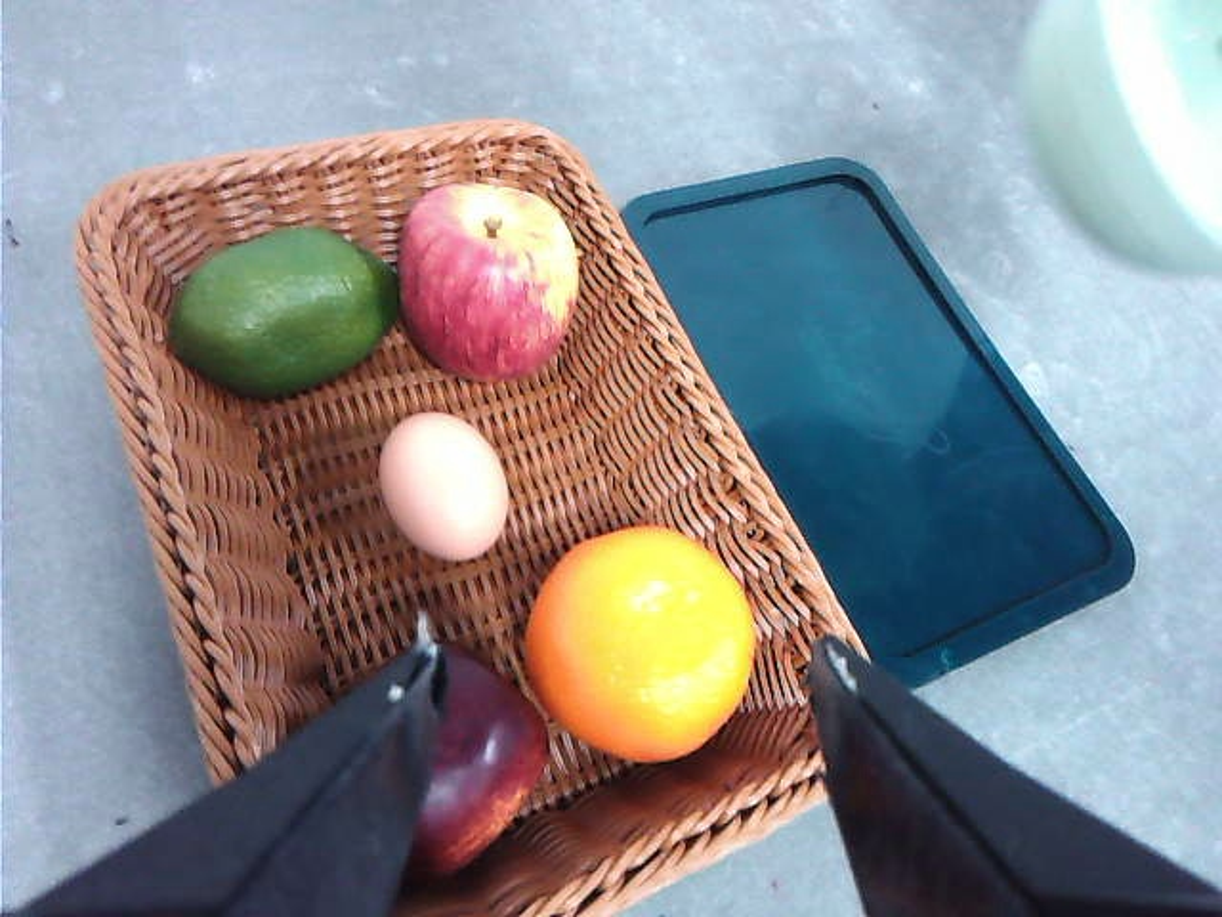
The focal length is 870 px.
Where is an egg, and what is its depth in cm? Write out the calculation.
Location: (440, 469)
Opposite edges: (443, 413), (443, 558)
Size in pixels = 558 - 413 = 145 px
Physical size: about 5.5 cm
Distance from the camera = focal length * physical size / size in pixels = 870 * 5.5 / 145 = 33.0 cm
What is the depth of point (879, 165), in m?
0.514
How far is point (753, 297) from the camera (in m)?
0.441
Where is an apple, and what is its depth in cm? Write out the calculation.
Location: (485, 249)
Opposite edges: (488, 186), (488, 379)
Size in pixels = 379 - 186 = 193 px
Physical size: about 7.6 cm
Distance from the camera = focal length * physical size / size in pixels = 870 * 7.6 / 193 = 34.3 cm
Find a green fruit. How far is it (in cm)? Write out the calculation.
Location: (294, 304)
Opposite edges: (177, 352), (393, 270)
Size in pixels = sqrt((393 - 177)^2 + (352 - 270)^2) = 231 px
Physical size: about 8.4 cm
Distance from the camera = focal length * physical size / size in pixels = 870 * 8.4 / 231 = 31.6 cm
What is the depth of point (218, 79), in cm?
43.8
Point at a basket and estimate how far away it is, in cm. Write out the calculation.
Location: (294, 583)
Opposite edges: (168, 595), (745, 445)
Size in pixels = sqrt((745 - 168)^2 + (595 - 445)^2) = 596 px
Physical size: about 19.7 cm
Distance from the camera = focal length * physical size / size in pixels = 870 * 19.7 / 596 = 28.8 cm
